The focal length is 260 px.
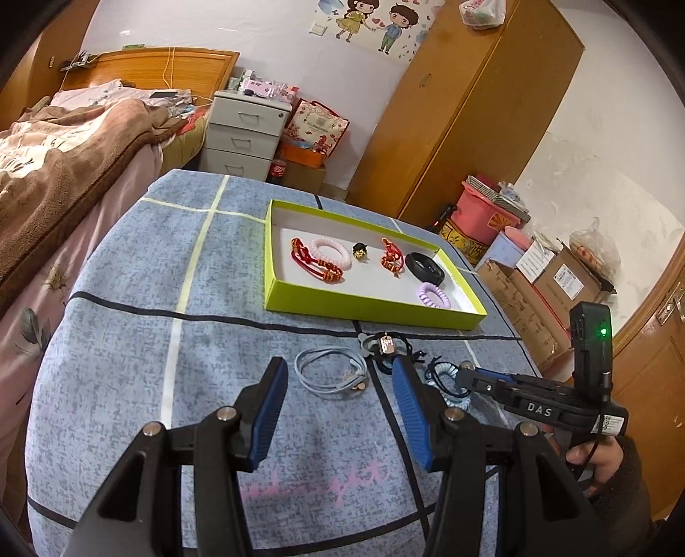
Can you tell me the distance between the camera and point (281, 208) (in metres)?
0.308

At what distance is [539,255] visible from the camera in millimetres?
821

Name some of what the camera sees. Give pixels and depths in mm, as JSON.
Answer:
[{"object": "blue grid-patterned cloth", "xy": [128, 343], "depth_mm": 135}, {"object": "copper bead", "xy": [359, 386], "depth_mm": 199}]

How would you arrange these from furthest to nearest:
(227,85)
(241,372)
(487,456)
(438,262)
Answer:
(227,85) → (438,262) → (241,372) → (487,456)

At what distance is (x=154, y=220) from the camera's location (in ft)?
0.757

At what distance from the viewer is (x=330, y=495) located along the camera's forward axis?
0.414 ft

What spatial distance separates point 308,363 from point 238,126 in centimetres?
129.4

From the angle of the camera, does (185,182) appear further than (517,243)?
No

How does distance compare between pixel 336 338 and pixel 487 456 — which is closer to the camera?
pixel 487 456

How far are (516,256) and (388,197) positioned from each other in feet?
2.308

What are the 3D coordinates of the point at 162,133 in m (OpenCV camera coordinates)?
(-0.667, -0.609, 0.685)

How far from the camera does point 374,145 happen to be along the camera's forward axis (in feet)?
5.057

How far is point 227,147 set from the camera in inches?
43.06

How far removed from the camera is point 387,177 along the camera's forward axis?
52.14 inches

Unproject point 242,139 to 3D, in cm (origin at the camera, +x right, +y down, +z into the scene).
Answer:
(-48.2, -77.5, 109.1)

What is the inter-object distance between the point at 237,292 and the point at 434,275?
265 mm

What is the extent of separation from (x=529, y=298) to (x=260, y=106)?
1450 mm

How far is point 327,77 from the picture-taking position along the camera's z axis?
1.276m
